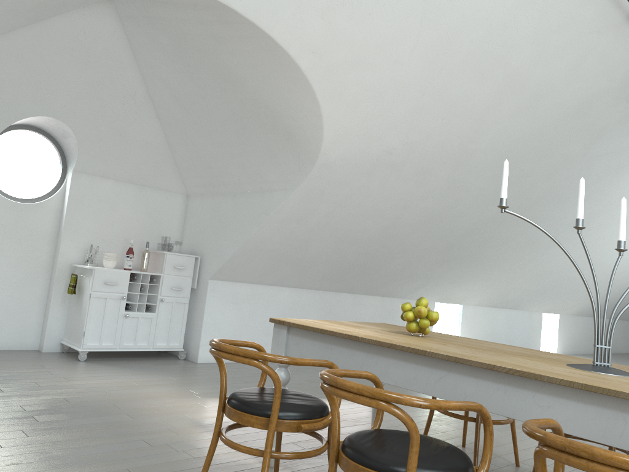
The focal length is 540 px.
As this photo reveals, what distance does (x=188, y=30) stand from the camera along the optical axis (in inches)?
163

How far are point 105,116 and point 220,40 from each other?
1.92 m

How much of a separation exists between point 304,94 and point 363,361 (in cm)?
240

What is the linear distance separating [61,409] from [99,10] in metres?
3.18

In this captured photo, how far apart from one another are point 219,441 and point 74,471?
921 millimetres

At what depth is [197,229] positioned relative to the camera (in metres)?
6.35

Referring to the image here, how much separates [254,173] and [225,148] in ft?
1.26

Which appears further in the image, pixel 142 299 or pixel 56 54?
pixel 142 299

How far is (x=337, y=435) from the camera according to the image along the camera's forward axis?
76.8 inches

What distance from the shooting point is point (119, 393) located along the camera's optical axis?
4.20 metres

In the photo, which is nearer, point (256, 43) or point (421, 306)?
point (421, 306)

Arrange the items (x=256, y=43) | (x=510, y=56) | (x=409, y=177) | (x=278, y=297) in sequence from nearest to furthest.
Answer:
(x=256, y=43), (x=510, y=56), (x=409, y=177), (x=278, y=297)

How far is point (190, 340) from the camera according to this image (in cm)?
609

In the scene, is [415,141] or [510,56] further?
[415,141]

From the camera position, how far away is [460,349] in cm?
250

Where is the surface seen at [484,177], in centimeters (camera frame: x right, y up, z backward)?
(192, 48, -613)

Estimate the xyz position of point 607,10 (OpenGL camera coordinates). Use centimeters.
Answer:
(243, 174, -452)

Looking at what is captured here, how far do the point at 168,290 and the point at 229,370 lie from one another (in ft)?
3.56

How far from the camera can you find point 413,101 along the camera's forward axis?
467 cm

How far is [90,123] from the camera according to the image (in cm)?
536

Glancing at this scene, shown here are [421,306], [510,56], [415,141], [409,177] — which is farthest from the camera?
[409,177]

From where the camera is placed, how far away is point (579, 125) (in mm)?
5875

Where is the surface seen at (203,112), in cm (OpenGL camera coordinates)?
(-105, 101, -516)
